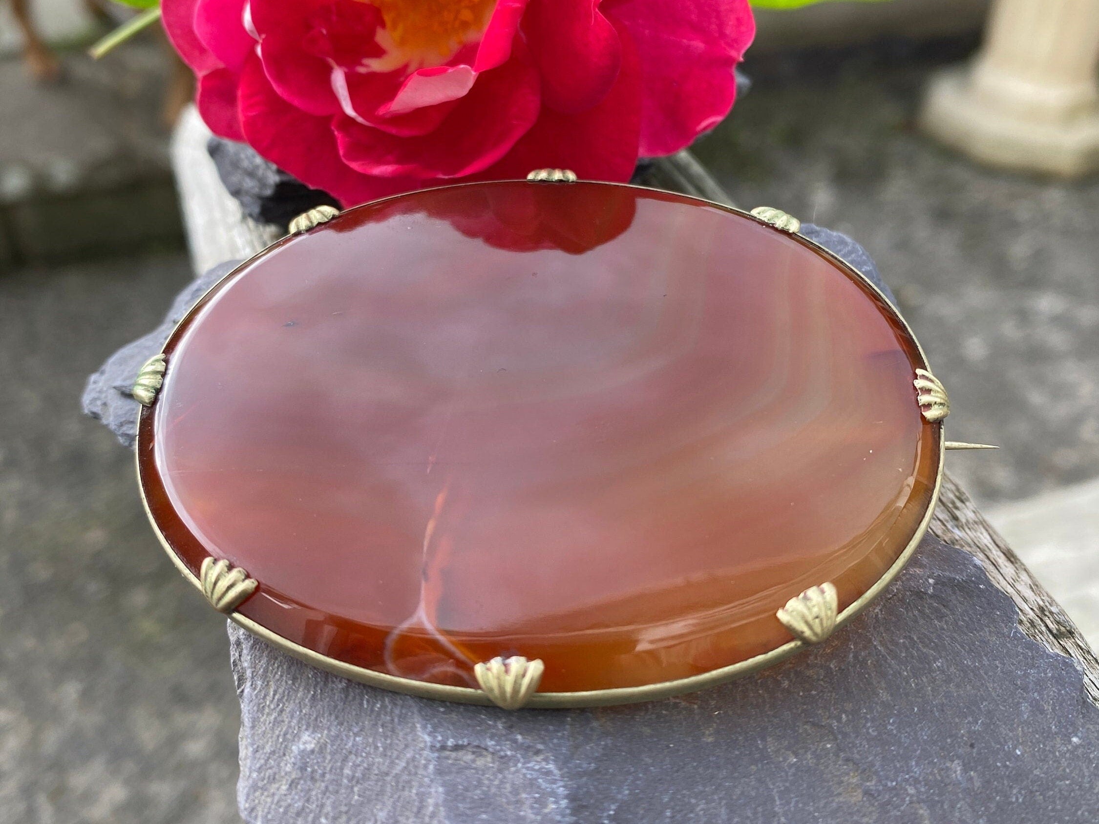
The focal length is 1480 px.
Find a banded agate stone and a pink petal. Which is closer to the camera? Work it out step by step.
Banded agate stone: pixel (539, 435), depth ≈ 12.4 cm
Pink petal: pixel (454, 134), depth ≈ 14.6 cm
Compare the depths: 12.4 < 14.6
Closer to the camera: banded agate stone
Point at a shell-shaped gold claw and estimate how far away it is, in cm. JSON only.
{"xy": [509, 680], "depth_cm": 11.7}
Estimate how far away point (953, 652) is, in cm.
13.1
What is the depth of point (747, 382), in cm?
12.7
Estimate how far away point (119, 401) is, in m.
0.153
